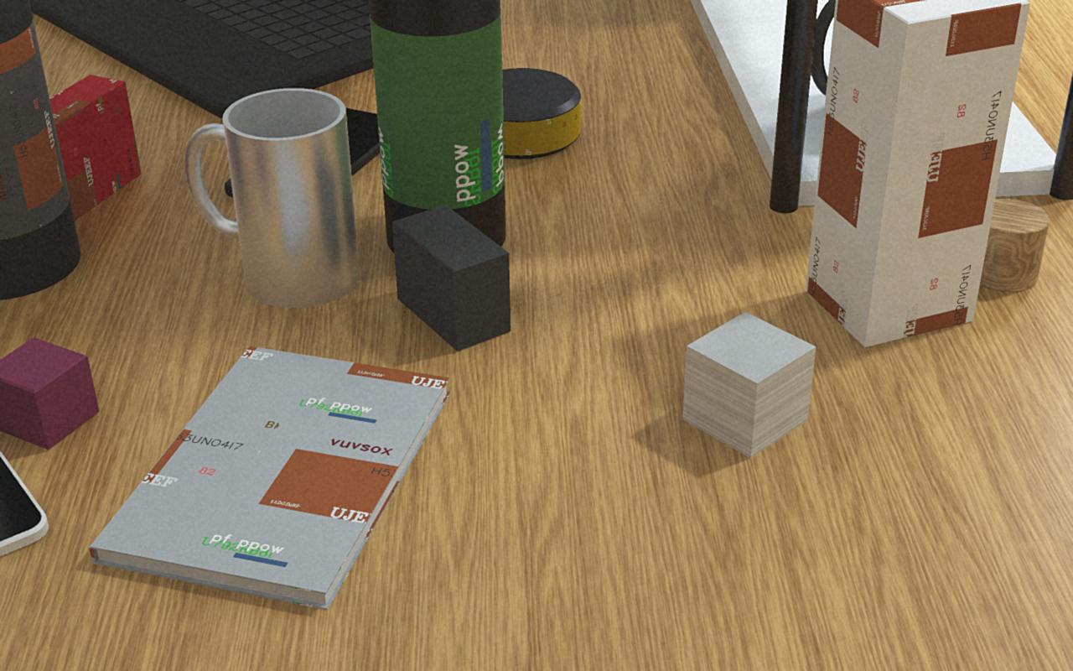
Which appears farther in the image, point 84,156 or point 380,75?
point 84,156

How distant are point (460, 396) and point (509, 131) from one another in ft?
0.920

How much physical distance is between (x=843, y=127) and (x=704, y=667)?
12.68 inches

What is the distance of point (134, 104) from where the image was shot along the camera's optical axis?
1123mm

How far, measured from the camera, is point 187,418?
0.792 meters

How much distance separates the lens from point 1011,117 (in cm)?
104.7

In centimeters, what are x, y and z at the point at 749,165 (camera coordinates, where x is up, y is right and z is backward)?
(11.7, 14.6, -103.0)

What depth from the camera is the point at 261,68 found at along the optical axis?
114.8cm

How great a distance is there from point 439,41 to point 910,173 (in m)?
0.269

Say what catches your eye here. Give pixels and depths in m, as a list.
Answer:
- book (277,477): 0.733 m
- cube (44,392): 0.755 m

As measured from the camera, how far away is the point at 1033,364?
2.709 ft

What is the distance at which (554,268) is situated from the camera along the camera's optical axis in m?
0.917

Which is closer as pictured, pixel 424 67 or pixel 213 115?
pixel 424 67

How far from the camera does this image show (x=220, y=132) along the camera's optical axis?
0.869m

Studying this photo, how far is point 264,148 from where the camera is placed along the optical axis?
82.5 cm

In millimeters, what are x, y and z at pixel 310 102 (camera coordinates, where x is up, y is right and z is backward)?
(137, -133, -880)

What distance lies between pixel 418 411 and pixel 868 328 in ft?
0.840

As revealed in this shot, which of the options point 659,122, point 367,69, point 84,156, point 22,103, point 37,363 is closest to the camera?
point 37,363
